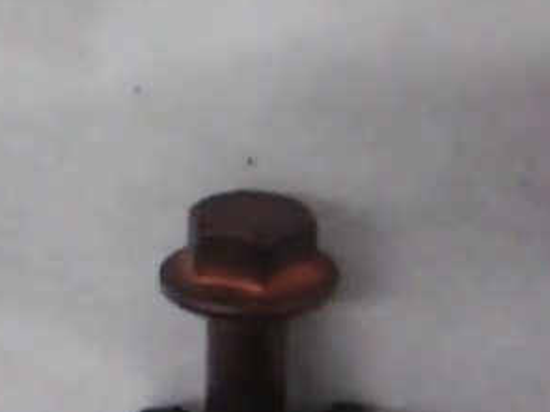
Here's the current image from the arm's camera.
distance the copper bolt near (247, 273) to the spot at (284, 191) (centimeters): 2
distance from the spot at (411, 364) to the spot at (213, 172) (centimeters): 3
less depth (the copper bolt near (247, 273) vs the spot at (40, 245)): copper bolt near (247, 273)
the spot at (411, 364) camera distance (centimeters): 11
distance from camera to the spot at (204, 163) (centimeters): 11
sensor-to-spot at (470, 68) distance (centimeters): 10
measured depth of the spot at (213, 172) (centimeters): 11
